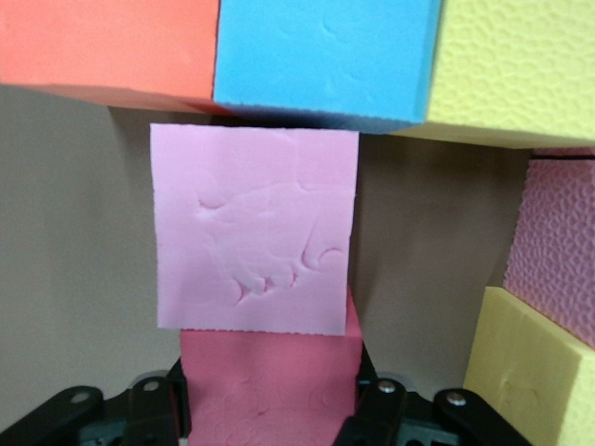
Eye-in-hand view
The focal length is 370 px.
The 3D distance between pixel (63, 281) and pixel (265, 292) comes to 12.4 cm.
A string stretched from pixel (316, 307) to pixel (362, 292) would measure 7.1 cm.
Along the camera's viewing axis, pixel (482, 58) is 9.5 cm out.
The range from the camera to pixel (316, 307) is 10.8 cm.
